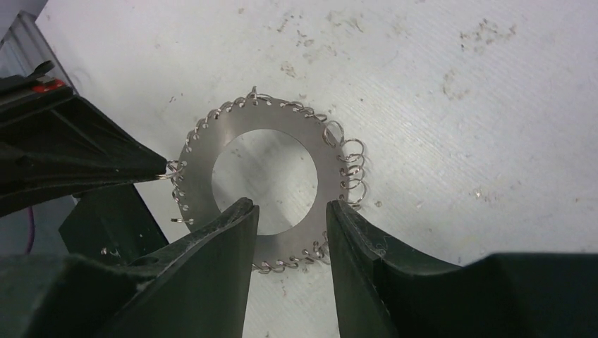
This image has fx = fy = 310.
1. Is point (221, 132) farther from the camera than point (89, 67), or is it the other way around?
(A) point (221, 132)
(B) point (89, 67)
(B)
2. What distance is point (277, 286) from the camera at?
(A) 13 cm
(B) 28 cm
(B)
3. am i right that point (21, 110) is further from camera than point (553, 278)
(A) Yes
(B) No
(A)
